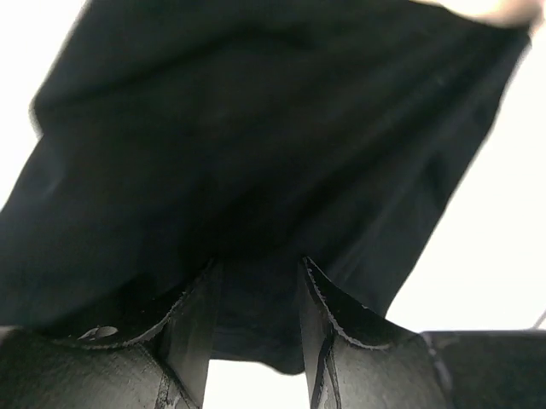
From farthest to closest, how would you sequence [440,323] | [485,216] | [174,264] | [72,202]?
[440,323] → [485,216] → [174,264] → [72,202]

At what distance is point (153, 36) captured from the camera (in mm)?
104

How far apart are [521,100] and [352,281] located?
10.8cm

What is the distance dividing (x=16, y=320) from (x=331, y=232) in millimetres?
131

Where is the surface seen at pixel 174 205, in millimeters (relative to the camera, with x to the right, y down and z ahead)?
(-40, -1, 128)

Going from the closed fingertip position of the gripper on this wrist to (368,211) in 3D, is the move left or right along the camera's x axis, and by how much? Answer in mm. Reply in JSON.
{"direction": "right", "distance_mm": 47}

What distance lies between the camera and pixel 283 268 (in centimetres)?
14.7

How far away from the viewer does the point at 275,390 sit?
190 mm

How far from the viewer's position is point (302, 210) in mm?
139

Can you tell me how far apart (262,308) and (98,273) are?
7.0 centimetres

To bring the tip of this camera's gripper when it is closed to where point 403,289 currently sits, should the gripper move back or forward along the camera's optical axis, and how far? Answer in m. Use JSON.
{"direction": "forward", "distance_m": 0.024}

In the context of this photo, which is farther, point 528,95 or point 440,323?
point 440,323

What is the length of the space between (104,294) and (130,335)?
80 mm

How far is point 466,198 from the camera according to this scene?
15.4 centimetres

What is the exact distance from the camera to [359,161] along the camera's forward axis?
13.5 cm

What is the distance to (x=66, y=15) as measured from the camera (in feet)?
0.346

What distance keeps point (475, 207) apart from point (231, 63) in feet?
0.421

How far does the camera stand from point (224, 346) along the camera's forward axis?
6.24 inches

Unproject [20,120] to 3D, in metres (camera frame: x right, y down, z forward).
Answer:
(-0.091, -0.031, 0.116)

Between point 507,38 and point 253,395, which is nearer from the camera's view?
point 507,38

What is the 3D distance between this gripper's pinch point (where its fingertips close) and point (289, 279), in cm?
1.5

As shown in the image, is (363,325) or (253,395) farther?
(253,395)

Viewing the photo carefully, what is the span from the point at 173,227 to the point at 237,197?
0.093 ft

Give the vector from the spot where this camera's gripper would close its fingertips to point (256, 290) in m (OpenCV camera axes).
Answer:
(-0.002, 0.013, 0.001)

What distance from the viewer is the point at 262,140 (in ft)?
0.407

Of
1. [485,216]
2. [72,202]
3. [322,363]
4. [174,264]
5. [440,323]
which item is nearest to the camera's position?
[322,363]

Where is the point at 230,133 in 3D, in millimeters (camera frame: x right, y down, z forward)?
(-17, -27, 121)
